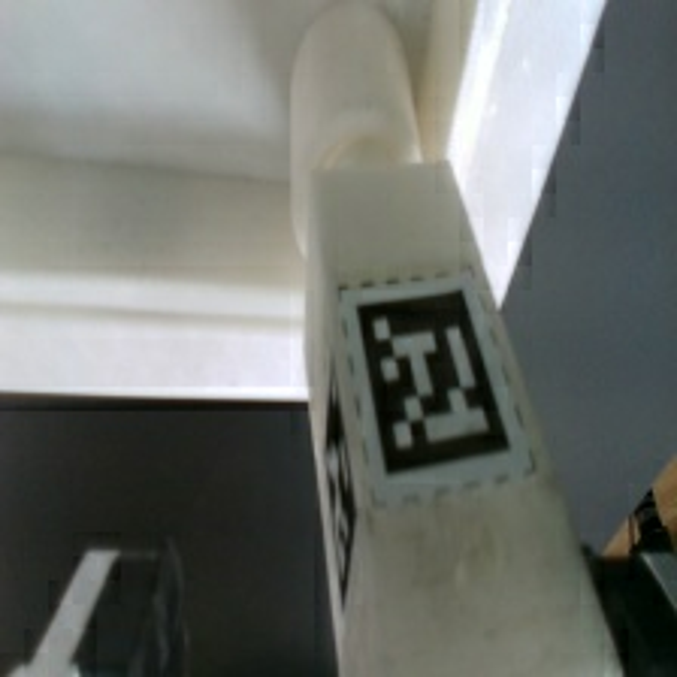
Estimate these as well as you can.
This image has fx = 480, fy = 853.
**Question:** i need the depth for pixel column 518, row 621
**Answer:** 6.3 cm

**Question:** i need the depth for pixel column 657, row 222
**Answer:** 17.2 cm

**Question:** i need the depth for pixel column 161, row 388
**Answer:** 14.1 cm

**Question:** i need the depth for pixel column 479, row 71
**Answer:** 10.4 cm

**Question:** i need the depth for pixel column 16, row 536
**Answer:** 23.4 cm

